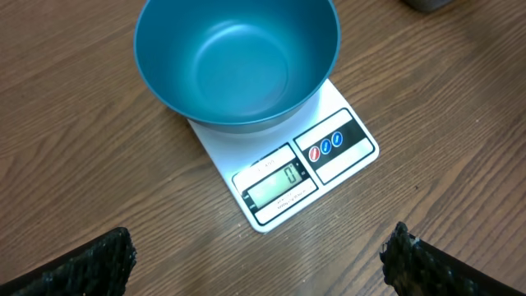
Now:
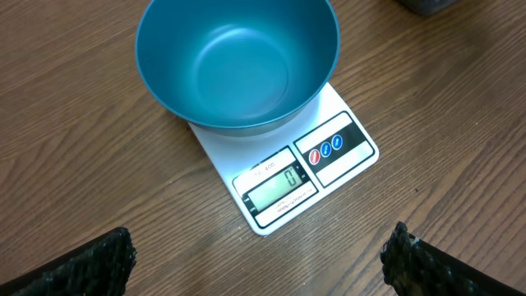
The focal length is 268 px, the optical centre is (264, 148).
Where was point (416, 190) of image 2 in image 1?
[416, 187]
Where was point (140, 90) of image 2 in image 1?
[140, 87]
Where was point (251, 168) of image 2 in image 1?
[251, 165]
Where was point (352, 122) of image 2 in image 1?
[352, 119]
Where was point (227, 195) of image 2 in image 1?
[226, 192]
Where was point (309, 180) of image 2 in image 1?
[309, 177]
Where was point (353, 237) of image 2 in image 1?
[353, 234]
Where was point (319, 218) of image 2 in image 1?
[319, 215]
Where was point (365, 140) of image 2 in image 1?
[365, 137]
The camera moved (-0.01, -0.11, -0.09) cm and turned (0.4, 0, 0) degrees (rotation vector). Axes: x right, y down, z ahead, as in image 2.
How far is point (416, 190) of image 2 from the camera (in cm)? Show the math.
In image 1: (416, 187)
Lens distortion: small
Corrected for the turn = (416, 187) rotated by (-0.4, 0, 0) degrees = (416, 189)
Parallax in y = 189 - 190 = -1 px, too small to triangulate
Depth by eye ≈ 27.5 cm
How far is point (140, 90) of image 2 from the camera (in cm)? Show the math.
In image 1: (140, 87)
Lens distortion: small
Corrected for the turn = (140, 87) rotated by (-0.4, 0, 0) degrees = (140, 89)
Parallax in y = 89 - 90 = -1 px, too small to triangulate
Depth by eye ≈ 31.7 cm
